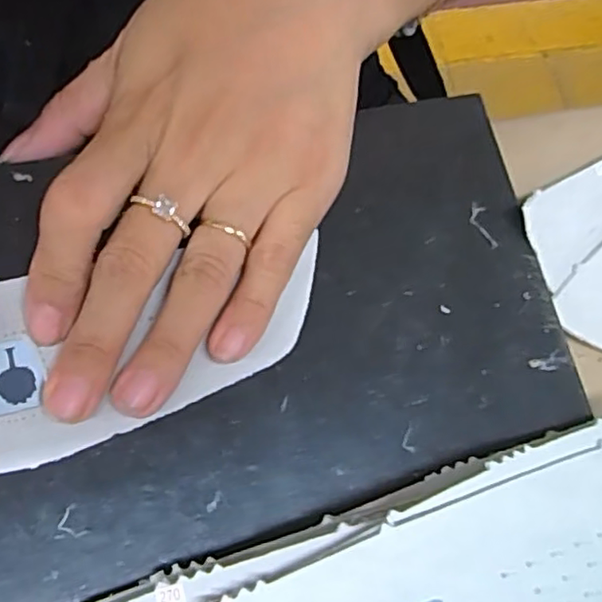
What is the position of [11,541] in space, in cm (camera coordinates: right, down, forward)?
(-8.4, 6.9, 16.9)

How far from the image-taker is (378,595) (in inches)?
6.00

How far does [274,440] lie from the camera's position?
0.192 metres

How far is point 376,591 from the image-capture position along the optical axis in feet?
0.501

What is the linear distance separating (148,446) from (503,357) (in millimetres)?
120

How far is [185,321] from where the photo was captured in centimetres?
18.6

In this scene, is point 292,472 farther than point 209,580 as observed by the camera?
Yes

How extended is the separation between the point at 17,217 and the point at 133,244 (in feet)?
0.158

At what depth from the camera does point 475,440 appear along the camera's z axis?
201mm

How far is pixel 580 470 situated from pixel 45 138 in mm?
198

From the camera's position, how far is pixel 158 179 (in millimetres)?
187

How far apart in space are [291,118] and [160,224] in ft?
0.165

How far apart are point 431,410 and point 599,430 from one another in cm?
4.9

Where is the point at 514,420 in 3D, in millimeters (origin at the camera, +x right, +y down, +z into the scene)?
(69, 39, 206)

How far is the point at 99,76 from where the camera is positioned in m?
0.208

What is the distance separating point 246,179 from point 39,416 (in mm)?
95

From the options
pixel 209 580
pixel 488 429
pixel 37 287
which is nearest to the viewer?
pixel 209 580

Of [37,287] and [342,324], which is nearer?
[37,287]

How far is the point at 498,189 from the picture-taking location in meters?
0.237

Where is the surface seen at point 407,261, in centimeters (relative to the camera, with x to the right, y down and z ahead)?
(3.6, -1.3, 22.0)

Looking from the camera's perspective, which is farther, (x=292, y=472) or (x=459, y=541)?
(x=292, y=472)

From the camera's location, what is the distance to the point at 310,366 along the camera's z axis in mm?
201

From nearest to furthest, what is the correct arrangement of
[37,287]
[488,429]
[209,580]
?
[209,580] < [37,287] < [488,429]
